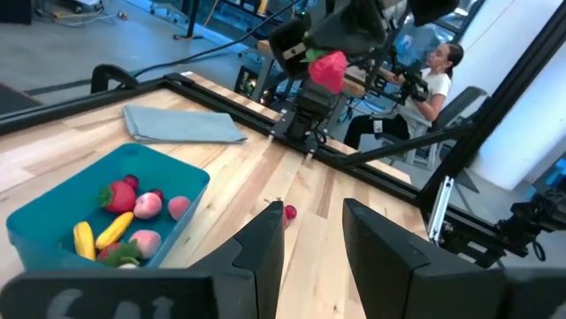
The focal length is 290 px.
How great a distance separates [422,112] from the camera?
2022 millimetres

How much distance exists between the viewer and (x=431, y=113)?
6.471 ft

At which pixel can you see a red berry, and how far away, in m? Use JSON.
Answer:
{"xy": [329, 68], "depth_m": 0.232}

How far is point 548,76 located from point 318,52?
462.7cm

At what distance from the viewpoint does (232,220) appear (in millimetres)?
441

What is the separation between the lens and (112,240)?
1.067 ft

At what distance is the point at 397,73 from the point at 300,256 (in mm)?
1900

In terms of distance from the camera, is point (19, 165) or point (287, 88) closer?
point (19, 165)

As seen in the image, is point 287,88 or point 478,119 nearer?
point 478,119

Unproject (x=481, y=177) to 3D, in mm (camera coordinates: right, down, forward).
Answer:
(2825, 224, 4100)

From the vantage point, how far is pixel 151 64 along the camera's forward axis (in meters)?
3.097

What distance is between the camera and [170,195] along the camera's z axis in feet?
1.365

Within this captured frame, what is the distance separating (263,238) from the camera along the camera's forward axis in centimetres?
7.3

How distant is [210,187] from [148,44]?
12.395 feet

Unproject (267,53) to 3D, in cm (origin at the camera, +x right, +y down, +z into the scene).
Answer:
(-12.4, -72.6, 191.8)

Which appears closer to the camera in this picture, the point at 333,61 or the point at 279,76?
the point at 333,61

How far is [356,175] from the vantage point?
0.725 meters

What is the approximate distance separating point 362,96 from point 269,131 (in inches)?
53.36
